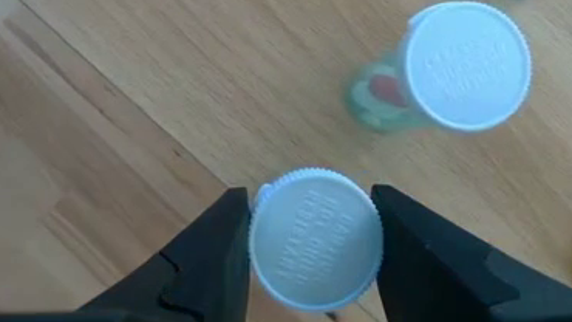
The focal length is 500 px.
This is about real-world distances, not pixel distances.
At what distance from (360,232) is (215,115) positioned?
7.5 centimetres

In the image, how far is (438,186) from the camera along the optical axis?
16.4 centimetres

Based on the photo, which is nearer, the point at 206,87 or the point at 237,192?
the point at 237,192

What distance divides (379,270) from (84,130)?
24.2 cm

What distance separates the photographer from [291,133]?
159 millimetres

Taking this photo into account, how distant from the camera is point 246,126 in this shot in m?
0.157

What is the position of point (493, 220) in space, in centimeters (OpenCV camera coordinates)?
(6.7, 1.9, 16.6)

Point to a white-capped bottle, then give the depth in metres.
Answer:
[316, 240], 0.097 metres

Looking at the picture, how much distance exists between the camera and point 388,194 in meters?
0.102

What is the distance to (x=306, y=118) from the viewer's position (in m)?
0.159

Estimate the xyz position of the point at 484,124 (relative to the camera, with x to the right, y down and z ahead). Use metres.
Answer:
(0.040, -0.007, 0.101)

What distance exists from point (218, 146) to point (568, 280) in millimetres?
122

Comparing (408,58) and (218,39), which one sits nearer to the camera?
(408,58)

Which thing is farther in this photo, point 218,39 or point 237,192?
point 218,39

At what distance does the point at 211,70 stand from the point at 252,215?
73mm

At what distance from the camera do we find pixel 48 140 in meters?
0.291

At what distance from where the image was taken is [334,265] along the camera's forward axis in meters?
0.097

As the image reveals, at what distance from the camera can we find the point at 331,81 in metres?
0.160
